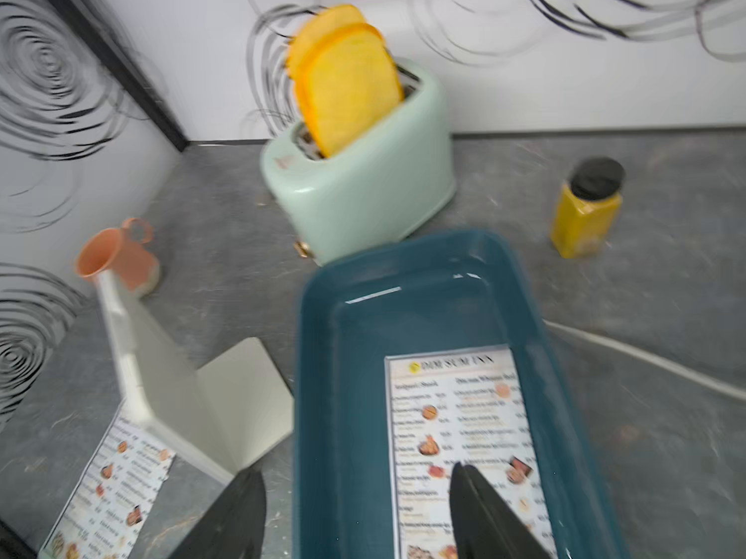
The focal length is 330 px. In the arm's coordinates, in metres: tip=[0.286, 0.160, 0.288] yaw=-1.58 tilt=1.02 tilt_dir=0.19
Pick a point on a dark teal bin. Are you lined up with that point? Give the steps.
Dark teal bin: at (444, 313)
Going straight down, the gripper lands at: (443, 496)
Offset right in the image ≈ 0.022 m
Offset up in the image ≈ 0.182 m
Image right, in the arm's axes = (cos(yaw), sin(yaw)) = (cos(-1.58), sin(-1.58)) = (-0.009, -1.000)
Image up, in the arm's axes = (-sin(yaw), cos(yaw)) = (1.000, -0.009)
Move = offset right × image right + offset up × image up = 0.022 × (-0.009, -1.000) + 0.182 × (1.000, -0.009) = (0.182, -0.024) m
Target = tip + move = (0.286, 0.160) + (0.182, -0.024) = (0.468, 0.136) m
Distance to move = √(0.182² + (-0.024)²) = 0.184 m
Lined up (within 0.02 m)? 0.184 ≥ 0.02, so no
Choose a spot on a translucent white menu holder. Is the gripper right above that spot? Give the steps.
Translucent white menu holder: at (235, 414)
Going straight down, the gripper lands at: (443, 496)
Offset right in the image ≈ -0.255 m
Offset up in the image ≈ 0.085 m
Image right, in the arm's axes = (cos(yaw), sin(yaw)) = (cos(-1.58), sin(-1.58)) = (-0.009, -1.000)
Image up, in the arm's axes = (-sin(yaw), cos(yaw)) = (1.000, -0.009)
Move = offset right × image right + offset up × image up = -0.255 × (-0.009, -1.000) + 0.085 × (1.000, -0.009) = (0.087, 0.254) m
Target = tip + move = (0.286, 0.160) + (0.087, 0.254) = (0.373, 0.414) m
Distance to move = √(0.087² + 0.254²) = 0.268 m
Lined up (within 0.02 m)? 0.268 ≥ 0.02, so no
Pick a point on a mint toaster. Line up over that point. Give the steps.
Mint toaster: at (358, 199)
Going straight down, the gripper lands at: (443, 496)
Offset right in the image ≈ -0.054 m
Offset up in the image ≈ 0.272 m
Image right, in the arm's axes = (cos(yaw), sin(yaw)) = (cos(-1.58), sin(-1.58)) = (-0.009, -1.000)
Image up, in the arm's axes = (-sin(yaw), cos(yaw)) = (1.000, -0.009)
Move = offset right × image right + offset up × image up = -0.054 × (-0.009, -1.000) + 0.272 × (1.000, -0.009) = (0.272, 0.052) m
Target = tip + move = (0.286, 0.160) + (0.272, 0.052) = (0.558, 0.212) m
Distance to move = √(0.272² + 0.052²) = 0.277 m
Lined up already (within 0.02 m)? 0.277 ≥ 0.02, so no
